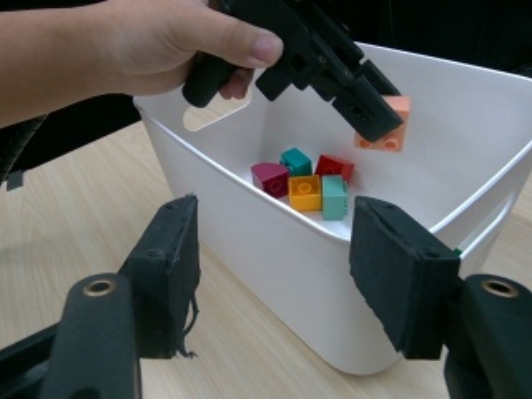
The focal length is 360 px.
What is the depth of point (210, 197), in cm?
24.4
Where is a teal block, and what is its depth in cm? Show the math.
Location: (333, 183)
Edge pixels: (334, 175), (334, 220)
Apparent size = 220 − 175 = 45 px
Physical size ≈ 4.3 cm
Distance = focal length × physical size / apparent size = 360 × 4.3 / 45 = 34.4 cm
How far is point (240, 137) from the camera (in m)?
0.39
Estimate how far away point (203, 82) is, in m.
0.26
